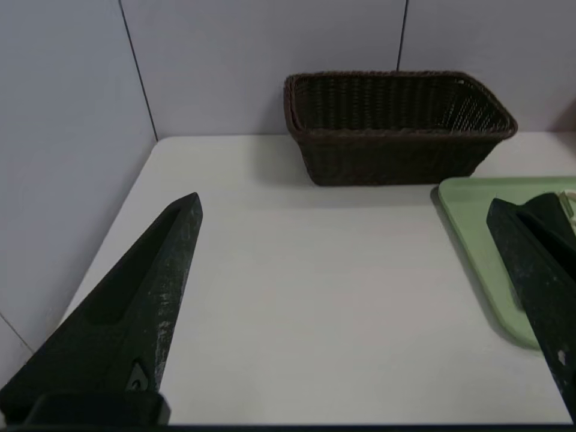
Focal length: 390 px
true length of the dark basket (cm) = 28
